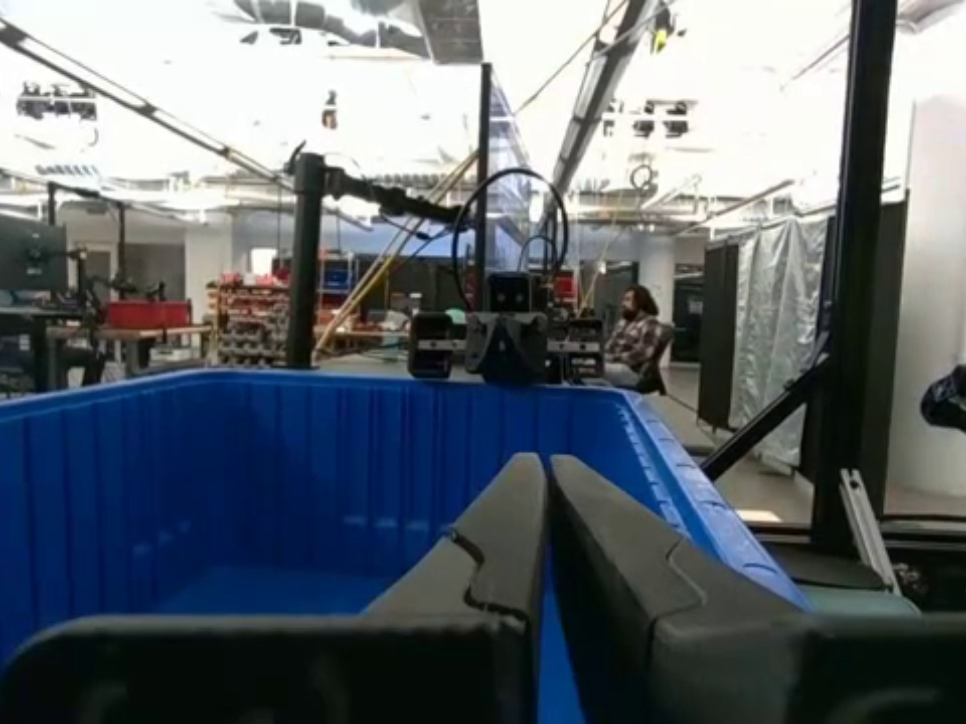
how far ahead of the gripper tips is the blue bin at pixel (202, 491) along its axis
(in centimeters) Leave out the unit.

26.2

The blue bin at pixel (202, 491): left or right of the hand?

left

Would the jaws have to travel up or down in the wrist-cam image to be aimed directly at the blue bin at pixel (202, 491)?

down

